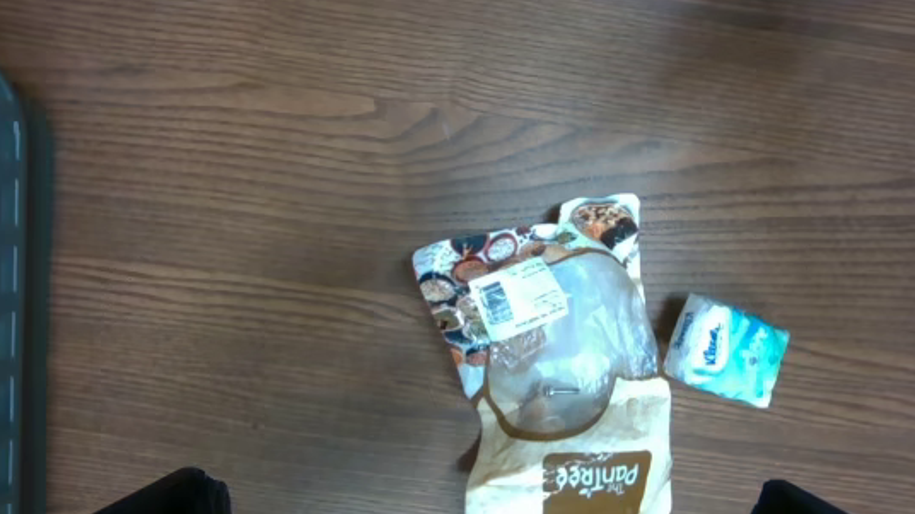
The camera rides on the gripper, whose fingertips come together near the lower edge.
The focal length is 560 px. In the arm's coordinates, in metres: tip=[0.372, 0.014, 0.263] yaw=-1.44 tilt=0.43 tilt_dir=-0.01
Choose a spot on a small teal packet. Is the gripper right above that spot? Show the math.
Small teal packet: pixel (728, 349)
Spot straight below the gripper: (458, 350)
Offset right in the picture ≈ 0.162 m
Offset up in the picture ≈ 0.003 m
Picture right, in the arm's axes = (cos(yaw), sin(yaw)) = (cos(-1.44), sin(-1.44)) = (0.130, -0.991)
Picture up, in the arm's axes = (-sin(yaw), cos(yaw)) = (0.991, 0.130)
Move = offset right × picture right + offset up × picture up = 0.162 × (0.130, -0.991) + 0.003 × (0.991, 0.130) = (0.024, -0.160) m
New position = tip + move = (0.372, 0.014) + (0.024, -0.160) = (0.396, -0.146) m
Length of the move = √(0.024² + (-0.160)²) = 0.162 m
Lined up (within 0.02 m)? 0.162 ≥ 0.02, so no
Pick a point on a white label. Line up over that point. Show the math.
White label: pixel (519, 296)
Spot straight below the gripper: (458, 350)
Offset right in the picture ≈ 0.035 m
Offset up in the picture ≈ 0.033 m
Picture right, in the arm's axes = (cos(yaw), sin(yaw)) = (cos(-1.44), sin(-1.44)) = (0.130, -0.991)
Picture up, in the arm's axes = (-sin(yaw), cos(yaw)) = (0.991, 0.130)
Move = offset right × picture right + offset up × picture up = 0.035 × (0.130, -0.991) + 0.033 × (0.991, 0.130) = (0.037, -0.030) m
New position = tip + move = (0.372, 0.014) + (0.037, -0.030) = (0.409, -0.016) m
Length of the move = √(0.037² + (-0.030)²) = 0.048 m
Lined up before moving (within 0.02 m)? 0.048 ≥ 0.02, so no
